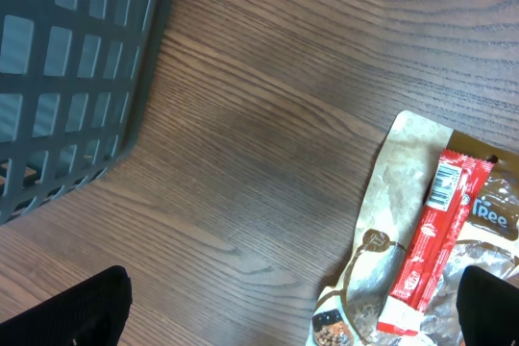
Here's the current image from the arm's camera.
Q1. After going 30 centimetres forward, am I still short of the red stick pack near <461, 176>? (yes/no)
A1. no

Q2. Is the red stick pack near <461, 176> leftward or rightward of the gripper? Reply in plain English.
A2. In the photo, the red stick pack near <461, 176> is found to the right of the gripper.

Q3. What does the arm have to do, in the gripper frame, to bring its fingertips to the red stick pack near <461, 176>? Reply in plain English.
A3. Measured from the fingertips in the tool frame, the red stick pack near <461, 176> lies 12.1 centimetres to the right, 2.5 centimetres down and 12.3 centimetres forward.

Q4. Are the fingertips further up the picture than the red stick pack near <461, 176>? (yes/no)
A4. No.

